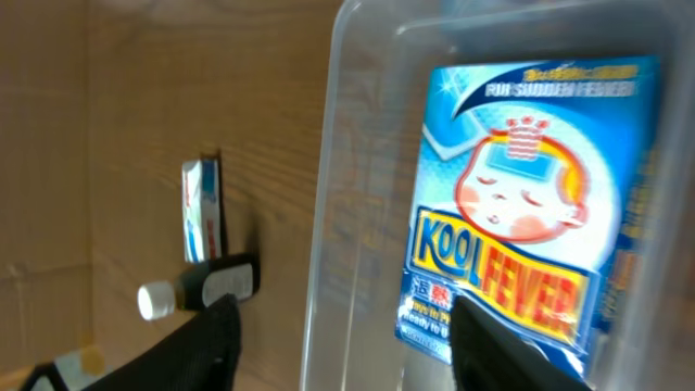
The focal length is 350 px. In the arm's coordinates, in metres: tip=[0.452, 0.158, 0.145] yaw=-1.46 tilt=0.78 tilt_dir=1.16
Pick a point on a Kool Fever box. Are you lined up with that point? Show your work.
Kool Fever box: pixel (519, 206)
Going straight down, the gripper lands at: (495, 247)
Error right in the image: about 0.012 m
Error up in the image: about 0.023 m
Image right, in the arm's axes = (cos(yaw), sin(yaw)) = (cos(-1.46), sin(-1.46)) = (0.111, -0.994)
Image up, in the arm's axes = (-sin(yaw), cos(yaw)) = (0.994, 0.111)
Move = error right * image right + error up * image up = 0.012 * (0.111, -0.994) + 0.023 * (0.994, 0.111) = (0.024, -0.009) m
Goal = tip + move = (0.452, 0.158) + (0.024, -0.009) = (0.476, 0.149) m
Distance to move = sqrt(0.024^2 + (-0.009)^2) = 0.026 m
Lined up (within 0.02 m)? 0.026 >= 0.02, so no
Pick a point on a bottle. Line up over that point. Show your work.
Bottle: pixel (201, 285)
Going straight down, the gripper lands at: (495, 247)
Error right in the image: about -0.255 m
Error up in the image: about -0.069 m
Image right, in the arm's axes = (cos(yaw), sin(yaw)) = (cos(-1.46), sin(-1.46)) = (0.111, -0.994)
Image up, in the arm's axes = (-sin(yaw), cos(yaw)) = (0.994, 0.111)
Move = error right * image right + error up * image up = -0.255 * (0.111, -0.994) + (-0.069) * (0.994, 0.111) = (-0.097, 0.246) m
Goal = tip + move = (0.452, 0.158) + (-0.097, 0.246) = (0.355, 0.404) m
Distance to move = sqrt((-0.097)^2 + 0.246^2) = 0.264 m
Already lined up (within 0.02 m)? 0.264 >= 0.02, so no
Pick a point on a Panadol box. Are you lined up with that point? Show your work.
Panadol box: pixel (203, 206)
Going straight down, the gripper lands at: (495, 247)
Error right in the image: about -0.321 m
Error up in the image: about -0.002 m
Image right, in the arm's axes = (cos(yaw), sin(yaw)) = (cos(-1.46), sin(-1.46)) = (0.111, -0.994)
Image up, in the arm's axes = (-sin(yaw), cos(yaw)) = (0.994, 0.111)
Move = error right * image right + error up * image up = -0.321 * (0.111, -0.994) + (-0.002) * (0.994, 0.111) = (-0.038, 0.319) m
Goal = tip + move = (0.452, 0.158) + (-0.038, 0.319) = (0.414, 0.477) m
Distance to move = sqrt((-0.038)^2 + 0.319^2) = 0.321 m
Lined up (within 0.02 m)? 0.321 >= 0.02, so no
